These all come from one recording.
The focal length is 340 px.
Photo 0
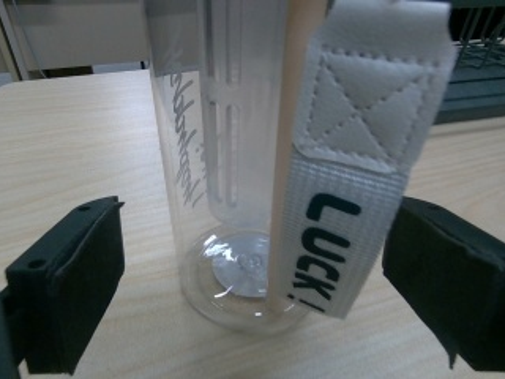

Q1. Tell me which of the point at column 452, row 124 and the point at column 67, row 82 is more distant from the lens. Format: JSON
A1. {"estimate": "point at column 67, row 82"}

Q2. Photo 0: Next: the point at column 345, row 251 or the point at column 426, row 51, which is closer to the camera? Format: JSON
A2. {"estimate": "point at column 426, row 51"}

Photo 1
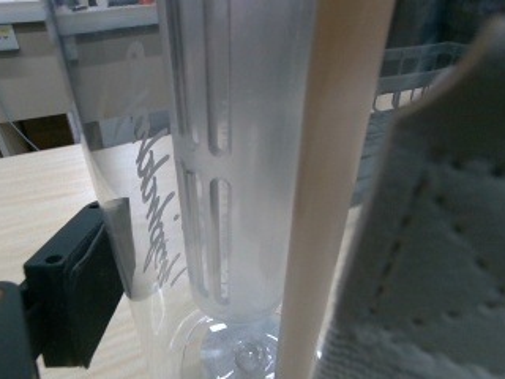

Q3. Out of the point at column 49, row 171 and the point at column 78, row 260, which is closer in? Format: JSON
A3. {"estimate": "point at column 78, row 260"}

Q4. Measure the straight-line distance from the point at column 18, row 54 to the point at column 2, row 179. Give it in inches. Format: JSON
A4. {"estimate_in": 48.1}

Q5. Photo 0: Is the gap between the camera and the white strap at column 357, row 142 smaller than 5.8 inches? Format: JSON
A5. {"estimate": true}

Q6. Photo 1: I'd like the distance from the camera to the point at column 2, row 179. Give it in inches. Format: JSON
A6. {"estimate_in": 12.9}

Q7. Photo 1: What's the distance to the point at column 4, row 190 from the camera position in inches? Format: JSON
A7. {"estimate_in": 12.3}

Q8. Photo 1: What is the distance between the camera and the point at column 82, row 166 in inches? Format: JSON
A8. {"estimate_in": 13.7}

